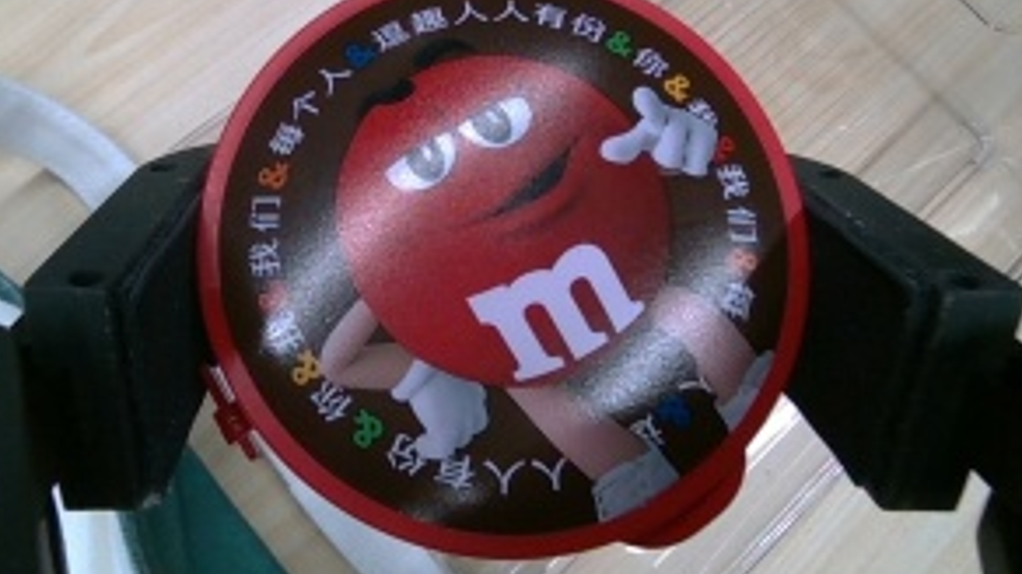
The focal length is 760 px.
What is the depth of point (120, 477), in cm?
7.0
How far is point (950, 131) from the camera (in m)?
0.29
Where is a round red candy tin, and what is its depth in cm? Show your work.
Pixel: (502, 243)
Edge pixels: (201, 259), (806, 259)
Span in pixels = 806 - 201 = 605 px
Actual span ~ 5.6 cm
Distance = focal length * actual span / span in pixels = 760 * 5.6 / 605 = 7.0 cm
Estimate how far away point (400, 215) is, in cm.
6.9
